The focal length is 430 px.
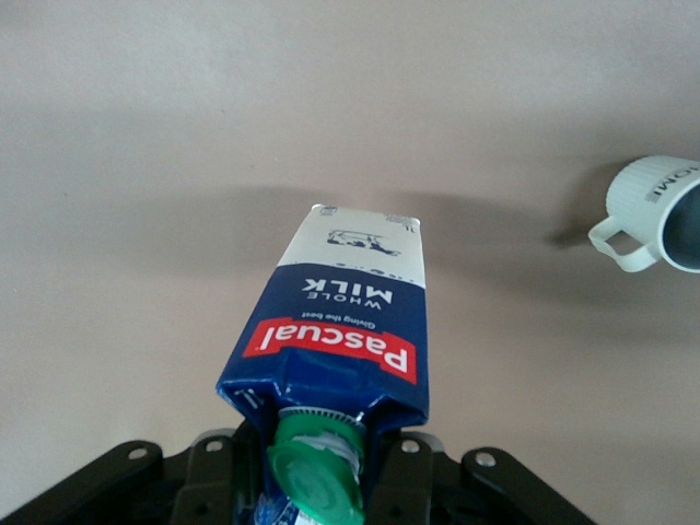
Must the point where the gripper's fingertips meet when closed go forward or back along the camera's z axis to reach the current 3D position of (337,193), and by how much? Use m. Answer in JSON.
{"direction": "forward", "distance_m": 0.269}

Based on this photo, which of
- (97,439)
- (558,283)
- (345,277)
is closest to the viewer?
(345,277)

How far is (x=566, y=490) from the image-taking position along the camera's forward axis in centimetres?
56.2

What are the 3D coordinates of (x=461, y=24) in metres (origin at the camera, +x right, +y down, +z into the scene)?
(0.094, -0.212, 0.368)

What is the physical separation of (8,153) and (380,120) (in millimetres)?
394

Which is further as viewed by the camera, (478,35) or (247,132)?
(247,132)

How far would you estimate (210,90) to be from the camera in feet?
1.329

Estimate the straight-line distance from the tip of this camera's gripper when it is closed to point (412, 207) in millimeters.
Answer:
304

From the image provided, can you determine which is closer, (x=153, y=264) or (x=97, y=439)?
(x=153, y=264)

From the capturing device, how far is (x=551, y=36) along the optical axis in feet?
1.198

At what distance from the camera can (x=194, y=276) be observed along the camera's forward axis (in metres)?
0.484

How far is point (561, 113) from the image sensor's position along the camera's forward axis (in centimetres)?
38.8

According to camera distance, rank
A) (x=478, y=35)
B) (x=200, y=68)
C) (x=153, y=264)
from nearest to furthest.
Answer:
(x=478, y=35)
(x=200, y=68)
(x=153, y=264)

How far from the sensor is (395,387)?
4.67 inches

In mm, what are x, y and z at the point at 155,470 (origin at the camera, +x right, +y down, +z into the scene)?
(-51, 52, 108)

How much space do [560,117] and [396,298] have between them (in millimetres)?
327

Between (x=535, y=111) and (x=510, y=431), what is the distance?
38.0 centimetres

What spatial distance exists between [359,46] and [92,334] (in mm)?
461

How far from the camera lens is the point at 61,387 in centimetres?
56.5

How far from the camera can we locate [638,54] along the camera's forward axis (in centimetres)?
36.5

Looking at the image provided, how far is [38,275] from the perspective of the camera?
1.644ft

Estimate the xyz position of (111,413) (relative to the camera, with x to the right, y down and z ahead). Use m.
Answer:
(-0.332, 0.201, 0.576)

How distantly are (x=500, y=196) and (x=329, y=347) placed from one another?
34.4 centimetres

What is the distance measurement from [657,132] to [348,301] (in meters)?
0.393

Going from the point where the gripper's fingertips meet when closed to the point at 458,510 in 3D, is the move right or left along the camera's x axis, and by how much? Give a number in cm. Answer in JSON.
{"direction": "right", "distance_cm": 3.7}

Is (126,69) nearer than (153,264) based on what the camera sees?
Yes

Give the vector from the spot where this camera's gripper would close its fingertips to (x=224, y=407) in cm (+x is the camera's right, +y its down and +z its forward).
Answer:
(-15.9, 12.2, 39.1)
